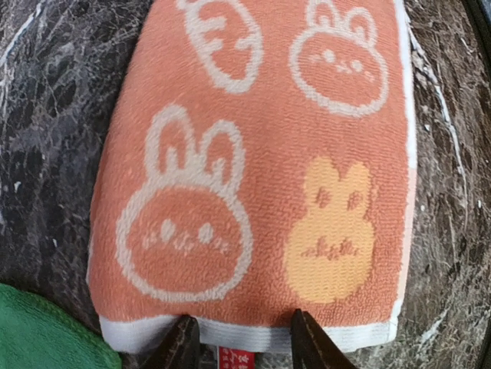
* **axial distance tip to the orange towel seen at column 253, row 201:** 2.1 cm.
* **the red tag alignment move from the gripper axis:** Left: 0.6 cm, then down: 1.9 cm.
* **the green towel seen at column 40, row 337 side relative to gripper (left/right):** Left.
* **tool-frame planar end effector move to the orange towel seen at column 253, row 201:** Right: 0.3 cm, then up: 4.3 cm.
